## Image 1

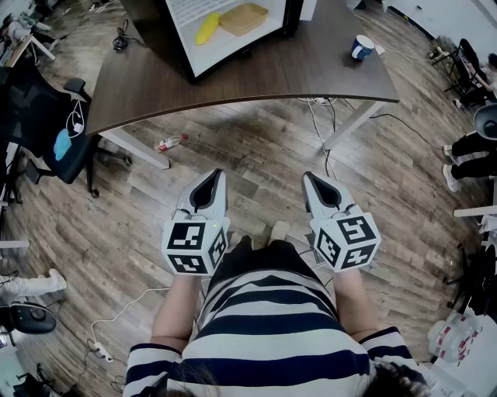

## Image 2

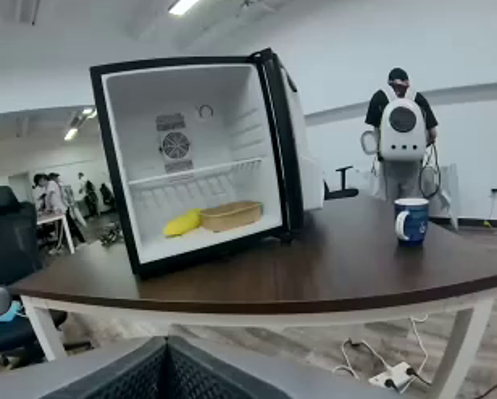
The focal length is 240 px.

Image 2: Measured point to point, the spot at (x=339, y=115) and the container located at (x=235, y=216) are 3.27 m apart.
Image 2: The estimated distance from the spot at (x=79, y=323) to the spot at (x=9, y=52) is 3.53 m.
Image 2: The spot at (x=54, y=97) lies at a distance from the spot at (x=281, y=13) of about 3.60 m.
